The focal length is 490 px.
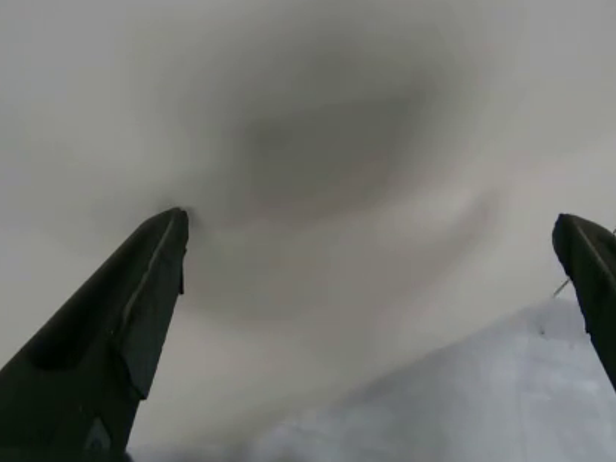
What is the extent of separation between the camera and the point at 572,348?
2.011 ft

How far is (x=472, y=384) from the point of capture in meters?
0.63

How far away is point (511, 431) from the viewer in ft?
1.95

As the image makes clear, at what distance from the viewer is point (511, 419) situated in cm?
59.9

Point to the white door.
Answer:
(340, 106)

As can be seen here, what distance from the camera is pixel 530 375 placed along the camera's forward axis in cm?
61.2

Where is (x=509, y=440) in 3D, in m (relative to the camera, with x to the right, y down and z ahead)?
(0.254, 0.263, 0.591)

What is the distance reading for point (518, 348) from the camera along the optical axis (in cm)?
62.8

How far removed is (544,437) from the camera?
0.58 m

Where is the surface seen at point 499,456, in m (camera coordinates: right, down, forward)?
(0.239, 0.282, 0.587)

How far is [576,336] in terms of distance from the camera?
61.9cm
